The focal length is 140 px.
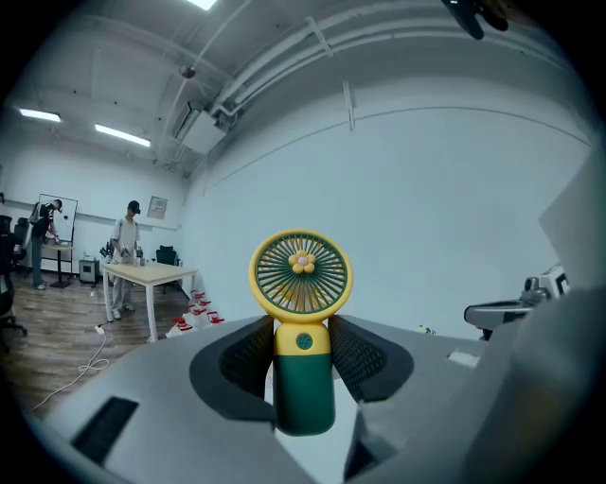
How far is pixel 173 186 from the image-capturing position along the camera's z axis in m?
2.967

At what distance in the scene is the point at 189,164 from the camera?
2.850 meters

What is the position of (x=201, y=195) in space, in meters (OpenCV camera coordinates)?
(-1.951, -0.925, 2.365)

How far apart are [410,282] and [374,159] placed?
0.728 m

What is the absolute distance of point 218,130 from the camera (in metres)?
1.648

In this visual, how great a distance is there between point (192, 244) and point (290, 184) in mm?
2318

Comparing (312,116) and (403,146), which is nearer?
(403,146)

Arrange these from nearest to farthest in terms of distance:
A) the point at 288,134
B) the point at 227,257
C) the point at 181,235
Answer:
the point at 288,134 → the point at 227,257 → the point at 181,235

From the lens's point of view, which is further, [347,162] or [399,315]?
[347,162]

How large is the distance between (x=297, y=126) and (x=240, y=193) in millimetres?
934

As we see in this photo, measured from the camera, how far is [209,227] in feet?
6.209

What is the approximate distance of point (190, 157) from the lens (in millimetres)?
2576

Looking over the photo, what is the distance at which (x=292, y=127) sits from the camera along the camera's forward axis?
47.61 inches

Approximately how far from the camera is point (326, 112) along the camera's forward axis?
1.000 metres

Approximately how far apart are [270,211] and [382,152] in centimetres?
93.5

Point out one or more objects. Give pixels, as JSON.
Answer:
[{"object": "fan", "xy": [300, 284]}]

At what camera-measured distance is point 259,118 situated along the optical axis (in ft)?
5.354

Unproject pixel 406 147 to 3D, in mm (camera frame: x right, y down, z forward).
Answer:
(615, -559, 636)
